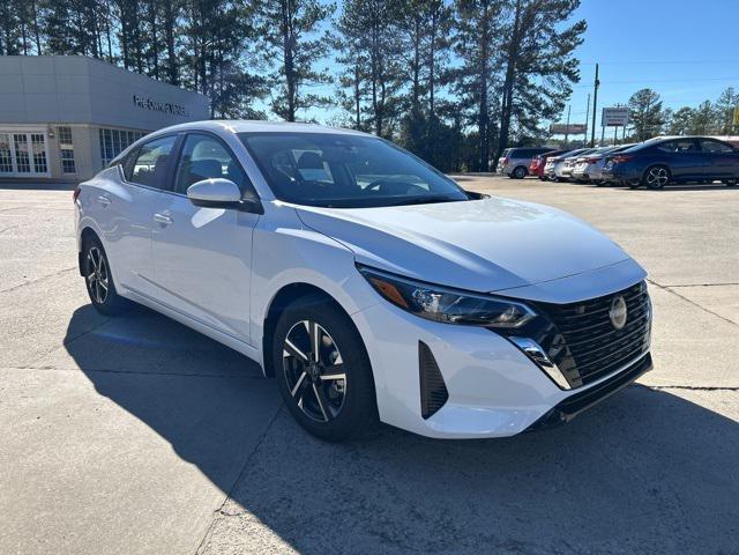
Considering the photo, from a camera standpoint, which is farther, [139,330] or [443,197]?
[139,330]

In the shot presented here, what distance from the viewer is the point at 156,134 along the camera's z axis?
15.6 ft

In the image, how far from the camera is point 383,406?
9.04 ft

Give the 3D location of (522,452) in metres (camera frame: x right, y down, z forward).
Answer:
(0.80, 0.91, 3.05)

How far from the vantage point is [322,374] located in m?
3.02

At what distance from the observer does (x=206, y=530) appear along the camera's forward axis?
2.47 metres

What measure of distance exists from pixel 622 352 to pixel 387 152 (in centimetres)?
232

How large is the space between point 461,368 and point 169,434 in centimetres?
177

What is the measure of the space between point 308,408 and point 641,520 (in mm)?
1672

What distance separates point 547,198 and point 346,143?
15.6 meters

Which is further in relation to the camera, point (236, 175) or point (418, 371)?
point (236, 175)

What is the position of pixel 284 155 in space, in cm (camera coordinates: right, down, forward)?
(-54, -78, 374)

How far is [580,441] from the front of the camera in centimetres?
317

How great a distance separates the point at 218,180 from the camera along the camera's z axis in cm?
339

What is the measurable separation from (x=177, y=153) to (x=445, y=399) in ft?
9.38

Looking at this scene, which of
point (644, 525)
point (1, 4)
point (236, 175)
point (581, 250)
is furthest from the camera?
point (1, 4)

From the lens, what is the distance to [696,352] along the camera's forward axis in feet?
14.8

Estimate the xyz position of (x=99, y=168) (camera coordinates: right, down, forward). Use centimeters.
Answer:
(-1375, -557, 2984)

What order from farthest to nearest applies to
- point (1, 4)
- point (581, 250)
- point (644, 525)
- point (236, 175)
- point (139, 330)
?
point (1, 4) > point (139, 330) > point (236, 175) > point (581, 250) > point (644, 525)

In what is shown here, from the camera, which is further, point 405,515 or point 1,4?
point 1,4

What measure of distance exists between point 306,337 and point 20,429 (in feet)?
5.70

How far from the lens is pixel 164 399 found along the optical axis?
3.73m

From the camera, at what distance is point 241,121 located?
4184 millimetres
